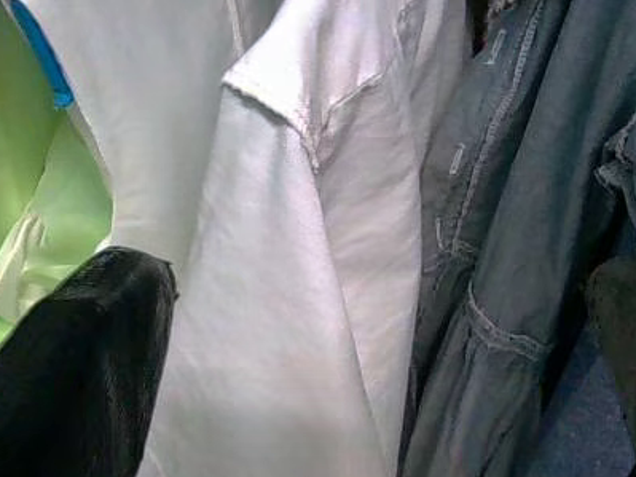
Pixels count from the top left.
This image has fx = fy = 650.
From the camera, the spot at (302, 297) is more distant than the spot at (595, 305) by 0.07m.
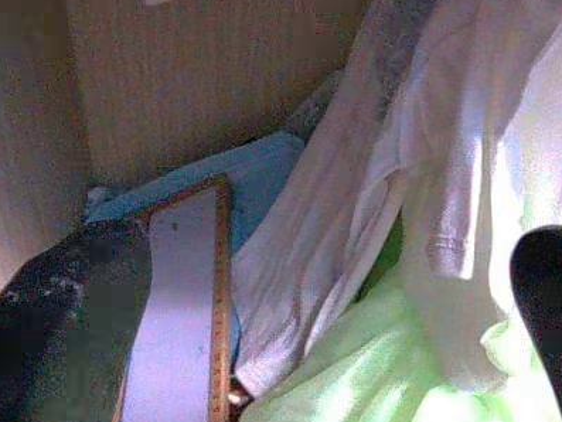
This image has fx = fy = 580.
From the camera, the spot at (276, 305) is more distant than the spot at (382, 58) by 0.09m.
